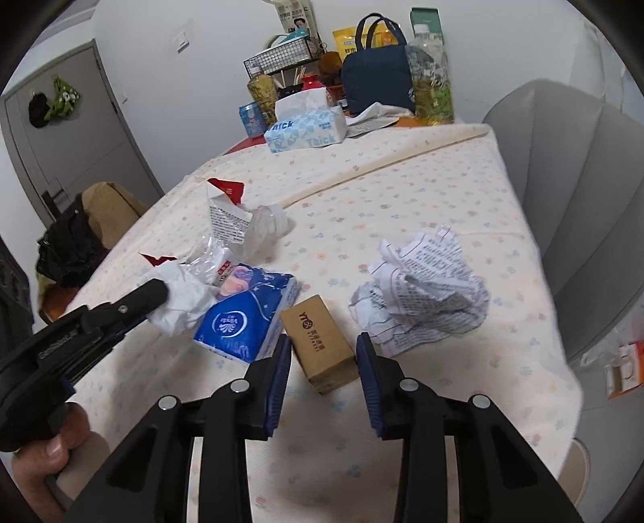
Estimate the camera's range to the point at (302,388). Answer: I'd estimate 13.7 centimeters.
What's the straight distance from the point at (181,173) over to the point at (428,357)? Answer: approx 171.9 centimeters
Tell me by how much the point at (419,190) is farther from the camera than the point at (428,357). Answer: About 11.7 centimeters.
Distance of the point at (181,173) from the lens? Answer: The camera is 133.8 centimeters from the point at (181,173).
